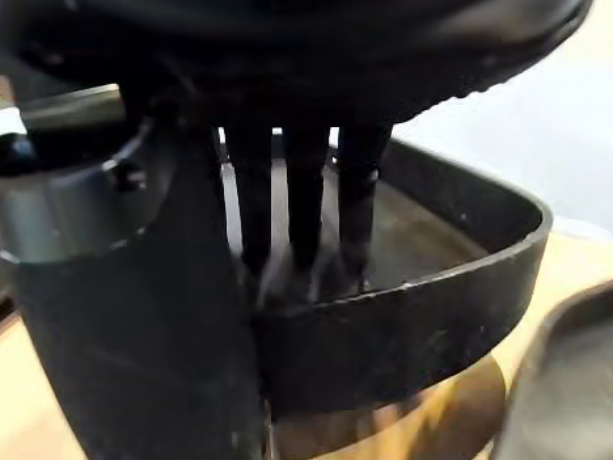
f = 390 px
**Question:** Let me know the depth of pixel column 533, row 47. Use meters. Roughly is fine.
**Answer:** 0.06m.

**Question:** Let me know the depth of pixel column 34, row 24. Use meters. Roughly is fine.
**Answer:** 0.05m.

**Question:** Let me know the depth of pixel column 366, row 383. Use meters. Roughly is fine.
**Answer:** 0.09m.

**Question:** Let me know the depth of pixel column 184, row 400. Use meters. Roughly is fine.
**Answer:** 0.07m.

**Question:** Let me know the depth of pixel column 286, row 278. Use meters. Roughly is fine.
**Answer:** 0.10m.

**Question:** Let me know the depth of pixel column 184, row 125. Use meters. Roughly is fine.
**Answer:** 0.06m.

